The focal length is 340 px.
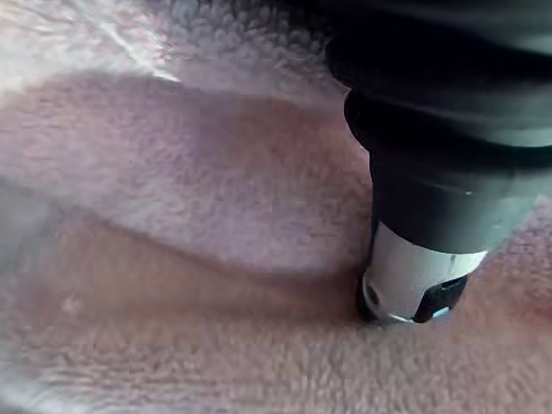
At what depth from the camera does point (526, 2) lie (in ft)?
0.141

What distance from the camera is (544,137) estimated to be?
59 millimetres

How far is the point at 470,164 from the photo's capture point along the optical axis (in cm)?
5.8

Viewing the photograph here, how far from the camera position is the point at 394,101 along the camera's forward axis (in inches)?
2.36

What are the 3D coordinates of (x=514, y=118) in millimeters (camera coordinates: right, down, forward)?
(37, -14, 52)

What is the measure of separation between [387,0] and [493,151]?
0.103 feet

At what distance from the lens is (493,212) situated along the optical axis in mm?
64

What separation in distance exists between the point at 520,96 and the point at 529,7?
0.039 ft

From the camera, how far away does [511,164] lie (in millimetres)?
59

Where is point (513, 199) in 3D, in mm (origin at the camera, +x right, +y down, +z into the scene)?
(46, -1, 64)

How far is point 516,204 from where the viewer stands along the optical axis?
6.5 centimetres

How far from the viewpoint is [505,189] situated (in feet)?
0.204

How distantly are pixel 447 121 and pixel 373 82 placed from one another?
0.015 meters

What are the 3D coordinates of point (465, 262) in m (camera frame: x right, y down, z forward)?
(0.040, 0.012, 0.071)

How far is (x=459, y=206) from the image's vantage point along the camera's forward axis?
0.063 meters
